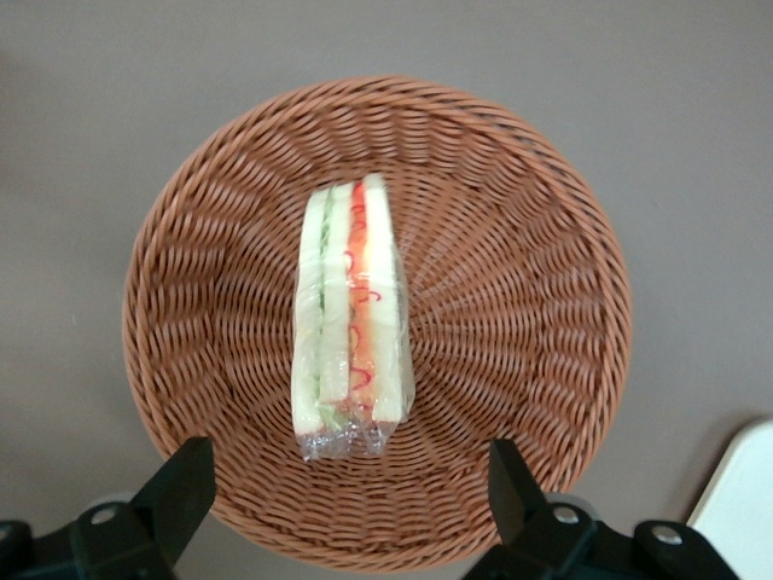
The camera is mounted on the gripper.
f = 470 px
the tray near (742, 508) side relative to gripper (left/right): right
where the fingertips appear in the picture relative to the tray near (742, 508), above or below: above
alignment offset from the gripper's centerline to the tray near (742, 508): 273 millimetres right / 132 millimetres down
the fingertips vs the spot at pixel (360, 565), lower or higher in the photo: higher
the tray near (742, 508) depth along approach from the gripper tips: 159 millimetres
